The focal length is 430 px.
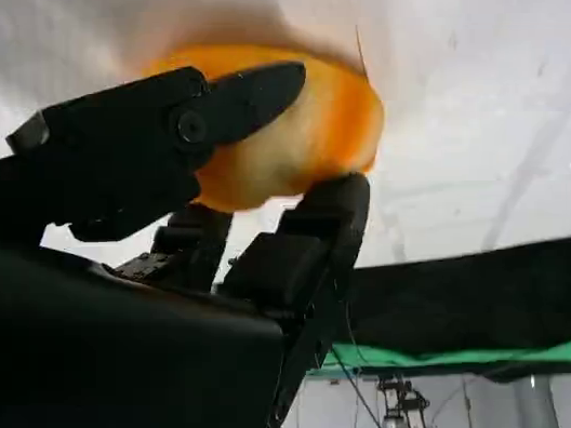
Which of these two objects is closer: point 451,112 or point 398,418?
point 451,112

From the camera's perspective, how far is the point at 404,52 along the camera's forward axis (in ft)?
0.512

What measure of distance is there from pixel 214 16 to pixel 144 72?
39 millimetres

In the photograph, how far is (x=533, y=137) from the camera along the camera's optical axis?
0.725ft

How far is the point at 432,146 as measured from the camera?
0.225 m

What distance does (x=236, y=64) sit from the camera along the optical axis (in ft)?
0.445

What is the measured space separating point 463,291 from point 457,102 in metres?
0.648

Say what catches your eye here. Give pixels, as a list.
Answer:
- bread (310, 135)

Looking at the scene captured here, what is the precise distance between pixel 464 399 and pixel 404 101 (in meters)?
1.621

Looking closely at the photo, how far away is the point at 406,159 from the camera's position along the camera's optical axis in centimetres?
23.7

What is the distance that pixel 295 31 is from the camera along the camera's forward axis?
14.4cm

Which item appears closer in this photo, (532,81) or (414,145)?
(532,81)

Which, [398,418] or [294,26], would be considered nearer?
[294,26]

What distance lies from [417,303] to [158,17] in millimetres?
724

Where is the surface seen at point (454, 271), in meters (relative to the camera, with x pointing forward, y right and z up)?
(0.761, 0.306, -0.105)

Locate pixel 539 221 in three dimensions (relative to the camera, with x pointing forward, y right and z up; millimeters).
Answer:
(354, 214, -6)

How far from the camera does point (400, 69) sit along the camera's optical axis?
0.542 feet

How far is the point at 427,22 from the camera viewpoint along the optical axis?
14.2 cm
